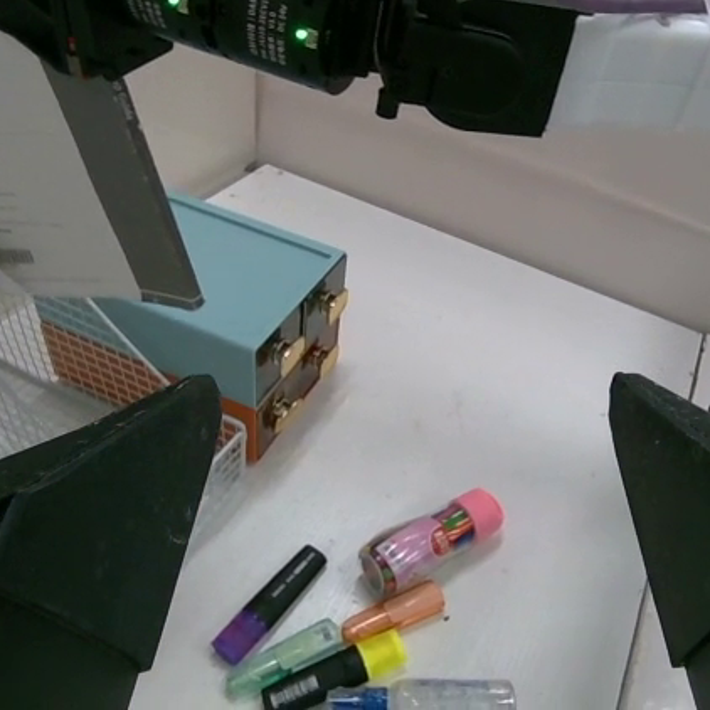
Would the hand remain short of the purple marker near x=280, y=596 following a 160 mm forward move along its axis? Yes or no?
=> no
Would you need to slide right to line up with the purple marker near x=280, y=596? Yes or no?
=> no
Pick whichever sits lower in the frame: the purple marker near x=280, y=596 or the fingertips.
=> the purple marker near x=280, y=596
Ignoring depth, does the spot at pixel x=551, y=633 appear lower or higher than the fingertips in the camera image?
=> lower
